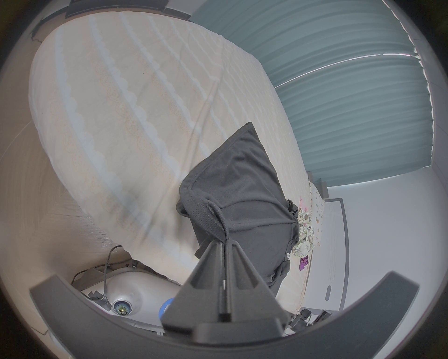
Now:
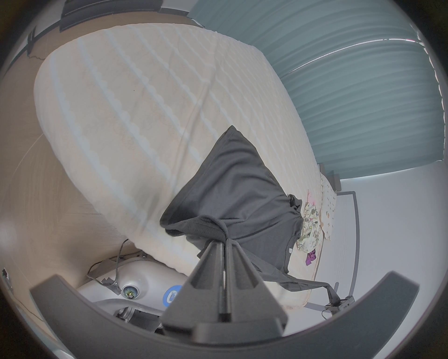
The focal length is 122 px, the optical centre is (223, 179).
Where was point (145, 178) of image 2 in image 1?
[150, 173]
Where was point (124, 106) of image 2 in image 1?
[131, 87]
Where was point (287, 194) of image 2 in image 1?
[286, 199]
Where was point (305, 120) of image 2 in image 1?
[296, 129]
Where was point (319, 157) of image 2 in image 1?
[308, 166]
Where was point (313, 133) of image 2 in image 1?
[303, 142]
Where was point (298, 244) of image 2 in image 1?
[294, 249]
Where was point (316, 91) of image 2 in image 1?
[308, 102]
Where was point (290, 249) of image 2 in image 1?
[288, 254]
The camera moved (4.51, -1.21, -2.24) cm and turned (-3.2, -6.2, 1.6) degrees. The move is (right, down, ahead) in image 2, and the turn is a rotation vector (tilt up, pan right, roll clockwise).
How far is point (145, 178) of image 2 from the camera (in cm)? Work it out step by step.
Match in image 1: (150, 173)
Lens distortion: too large to triangulate
Depth by eye ≈ 17.1 cm
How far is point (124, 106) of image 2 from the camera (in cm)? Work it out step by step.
Match in image 1: (131, 87)
Lens distortion: too large to triangulate
Depth by eye ≈ 15.0 cm
